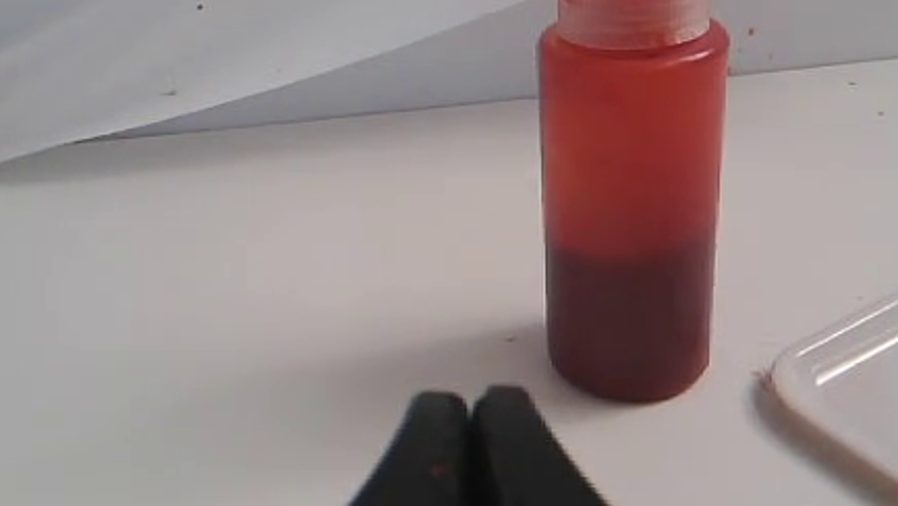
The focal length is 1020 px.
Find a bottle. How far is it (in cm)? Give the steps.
Position in the image: (633, 175)
Edge pixels: (540, 126), (722, 135)
Apparent size = √((722 − 540)² + (135 − 126)²) = 182 px
Real size ≈ 6.5 cm
Depth = focal length × real size / apparent size = 1020 × 6.5 / 182 = 36.4 cm
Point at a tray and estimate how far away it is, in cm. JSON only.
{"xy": [836, 366], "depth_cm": 41.5}
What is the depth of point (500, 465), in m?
0.10
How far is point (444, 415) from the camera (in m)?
0.11
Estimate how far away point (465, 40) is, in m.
0.65
